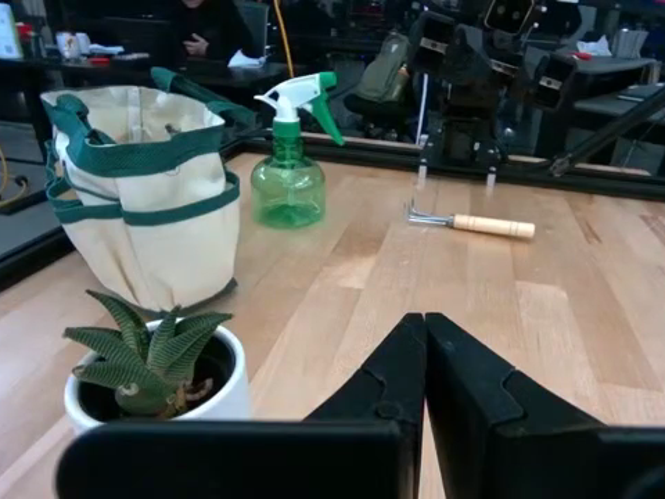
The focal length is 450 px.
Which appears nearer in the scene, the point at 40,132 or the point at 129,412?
the point at 129,412

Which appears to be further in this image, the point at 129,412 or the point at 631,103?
the point at 631,103

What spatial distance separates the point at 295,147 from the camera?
0.501m

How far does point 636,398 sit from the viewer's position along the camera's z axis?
0.975 ft

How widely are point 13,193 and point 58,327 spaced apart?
3.188 metres

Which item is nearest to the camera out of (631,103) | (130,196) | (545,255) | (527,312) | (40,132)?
(130,196)

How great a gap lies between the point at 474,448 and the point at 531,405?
1.1cm

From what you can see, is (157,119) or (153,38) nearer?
(157,119)

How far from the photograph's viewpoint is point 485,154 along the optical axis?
0.714 meters

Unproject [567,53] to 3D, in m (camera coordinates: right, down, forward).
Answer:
(0.276, -0.231, 0.499)

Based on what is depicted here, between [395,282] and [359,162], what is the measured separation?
0.378m

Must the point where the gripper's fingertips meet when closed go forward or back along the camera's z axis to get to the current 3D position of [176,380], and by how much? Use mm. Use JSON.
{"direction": "forward", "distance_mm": 105}

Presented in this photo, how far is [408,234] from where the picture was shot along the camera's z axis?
1.719 feet

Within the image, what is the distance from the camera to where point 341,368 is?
32.7 cm

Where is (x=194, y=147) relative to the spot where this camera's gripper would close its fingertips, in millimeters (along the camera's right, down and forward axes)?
(-105, -82, 176)

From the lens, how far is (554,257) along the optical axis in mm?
481

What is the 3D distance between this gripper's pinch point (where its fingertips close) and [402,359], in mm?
31

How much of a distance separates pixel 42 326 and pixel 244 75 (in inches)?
80.16

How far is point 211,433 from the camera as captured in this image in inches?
1.42

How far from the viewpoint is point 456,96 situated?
0.639 m

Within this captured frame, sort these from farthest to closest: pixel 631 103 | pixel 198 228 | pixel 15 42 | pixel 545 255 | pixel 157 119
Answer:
pixel 15 42, pixel 631 103, pixel 545 255, pixel 157 119, pixel 198 228

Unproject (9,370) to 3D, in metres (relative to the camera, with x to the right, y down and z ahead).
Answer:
(-0.217, 0.082, 0.324)

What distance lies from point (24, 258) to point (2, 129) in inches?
173.15

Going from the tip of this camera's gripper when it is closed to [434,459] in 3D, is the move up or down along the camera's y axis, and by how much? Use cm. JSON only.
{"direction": "down", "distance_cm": 10.4}

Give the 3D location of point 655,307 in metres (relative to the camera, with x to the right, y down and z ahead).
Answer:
(0.311, 0.055, 0.397)

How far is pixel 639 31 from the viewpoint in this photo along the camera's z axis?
1451 mm

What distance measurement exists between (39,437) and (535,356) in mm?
335
